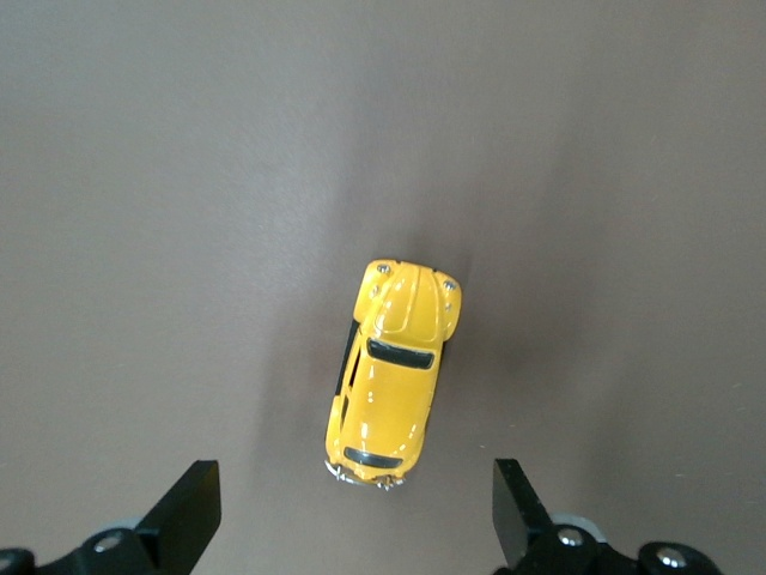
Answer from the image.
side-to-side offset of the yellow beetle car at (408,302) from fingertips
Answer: Maybe 0.020 m to the right.
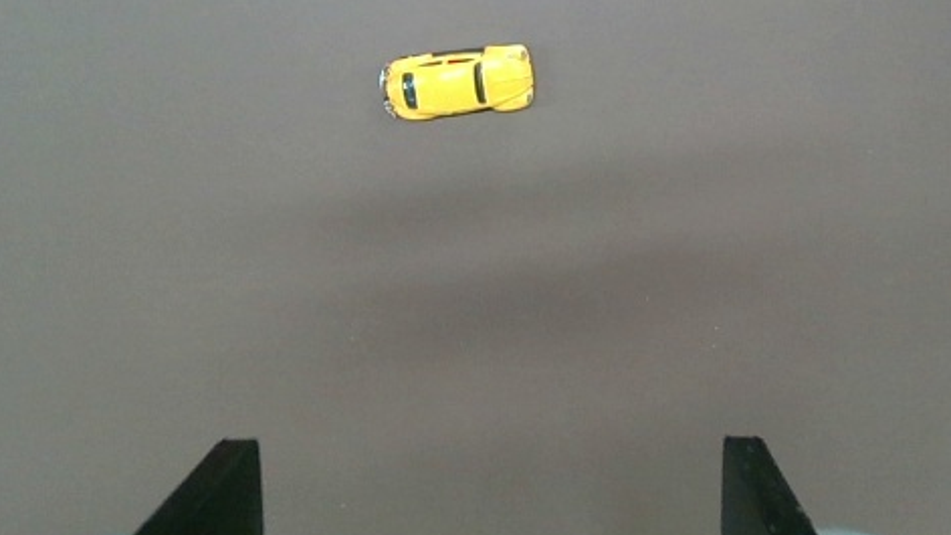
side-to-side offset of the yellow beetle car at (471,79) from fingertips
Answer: Maybe 0.042 m to the left.
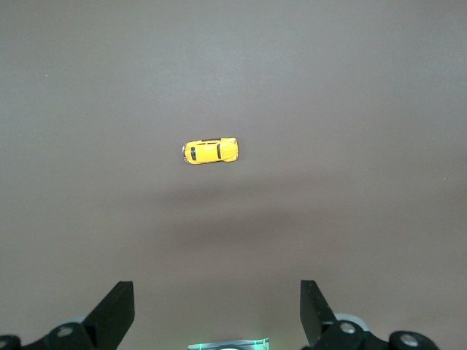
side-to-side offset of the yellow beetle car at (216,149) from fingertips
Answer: Maybe 0.028 m to the left.
